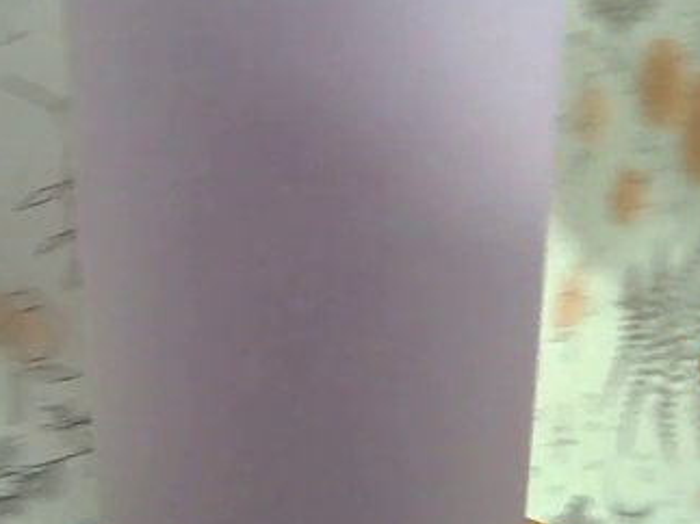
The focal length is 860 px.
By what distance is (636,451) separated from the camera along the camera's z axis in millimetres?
317

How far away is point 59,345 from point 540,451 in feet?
0.559

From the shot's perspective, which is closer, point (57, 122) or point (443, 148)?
point (443, 148)

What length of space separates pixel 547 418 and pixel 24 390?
173 mm

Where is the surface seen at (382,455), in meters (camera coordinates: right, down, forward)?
(0.002, 0.011, 0.048)

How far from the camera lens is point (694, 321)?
1.093 feet

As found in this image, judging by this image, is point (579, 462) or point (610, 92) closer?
point (610, 92)

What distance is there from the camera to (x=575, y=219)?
260 mm

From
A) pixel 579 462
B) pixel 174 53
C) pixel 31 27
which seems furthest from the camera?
pixel 579 462

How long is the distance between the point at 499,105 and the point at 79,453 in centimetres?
13.0

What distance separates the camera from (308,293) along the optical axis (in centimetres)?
4.5

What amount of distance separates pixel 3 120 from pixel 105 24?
10.0 cm

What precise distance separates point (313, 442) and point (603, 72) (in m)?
0.233

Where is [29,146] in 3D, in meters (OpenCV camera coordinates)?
(-0.053, -0.019, 0.137)

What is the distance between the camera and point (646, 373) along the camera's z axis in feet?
1.023

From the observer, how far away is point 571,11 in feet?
0.786

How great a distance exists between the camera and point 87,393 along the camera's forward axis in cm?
15.3

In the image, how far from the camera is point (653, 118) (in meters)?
0.283

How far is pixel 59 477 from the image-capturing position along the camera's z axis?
0.500 feet

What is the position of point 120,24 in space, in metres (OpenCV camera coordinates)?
(-0.012, -0.012, 0.044)

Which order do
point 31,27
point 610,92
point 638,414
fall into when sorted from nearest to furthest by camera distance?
point 31,27
point 610,92
point 638,414

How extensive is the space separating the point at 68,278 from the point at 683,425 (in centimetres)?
27.3

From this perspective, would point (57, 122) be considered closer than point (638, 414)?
Yes
